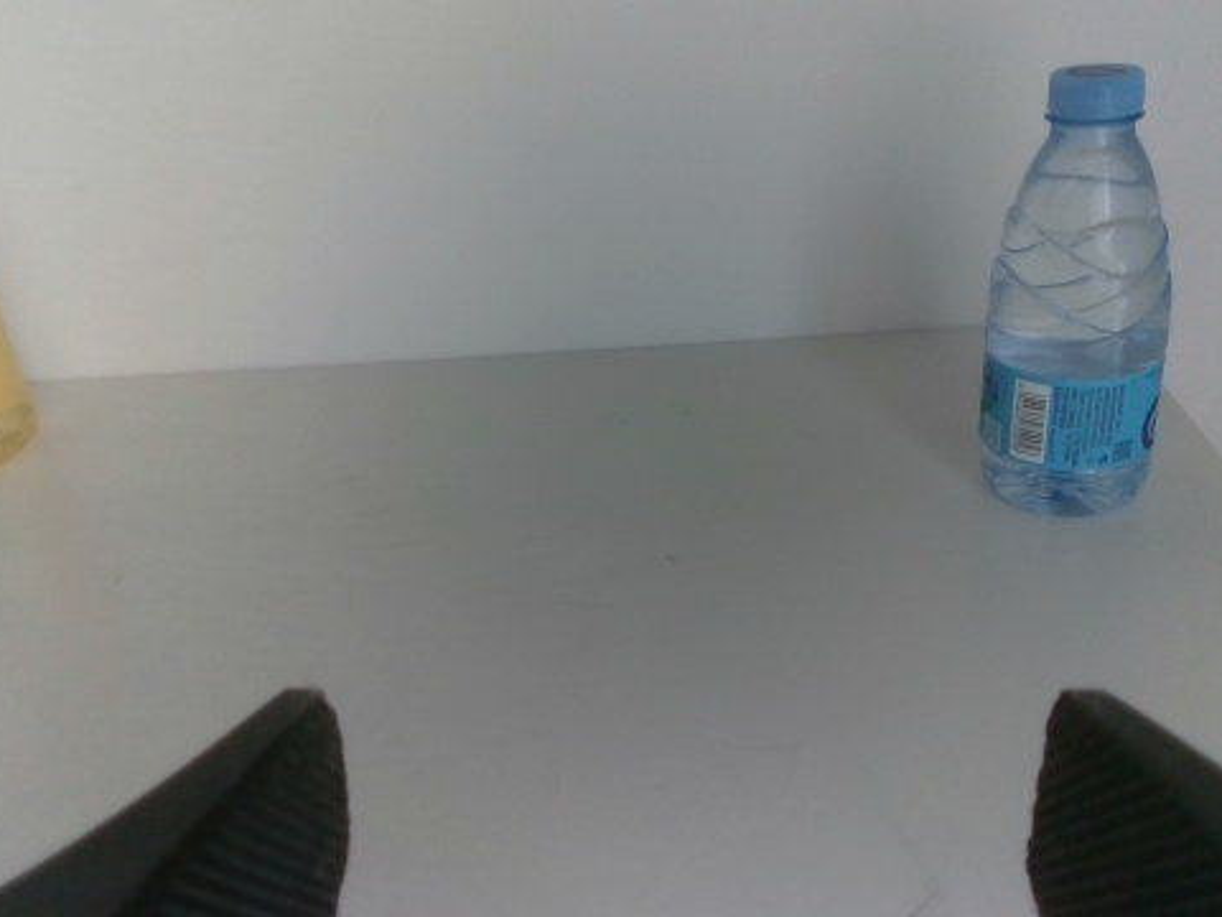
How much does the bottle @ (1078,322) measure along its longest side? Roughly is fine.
0.16 meters
